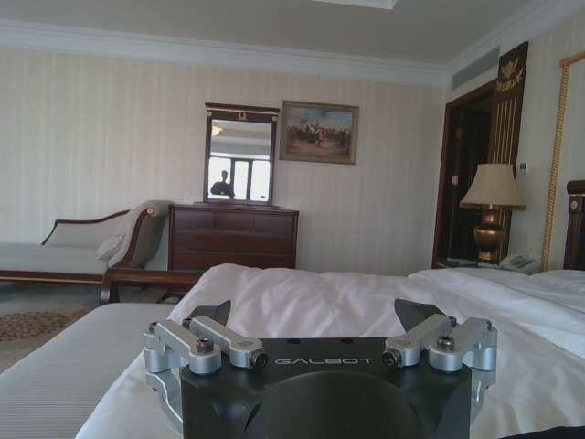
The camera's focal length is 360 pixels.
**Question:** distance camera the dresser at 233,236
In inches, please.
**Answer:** 129.0 in

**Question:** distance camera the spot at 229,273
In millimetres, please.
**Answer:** 1602 mm

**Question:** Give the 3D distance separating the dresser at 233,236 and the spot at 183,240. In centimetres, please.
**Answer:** 44.8 cm

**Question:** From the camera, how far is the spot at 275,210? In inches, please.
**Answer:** 130.0 in

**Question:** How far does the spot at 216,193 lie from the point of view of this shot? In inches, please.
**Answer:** 144.9 in

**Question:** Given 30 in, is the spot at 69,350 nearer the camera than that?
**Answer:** No

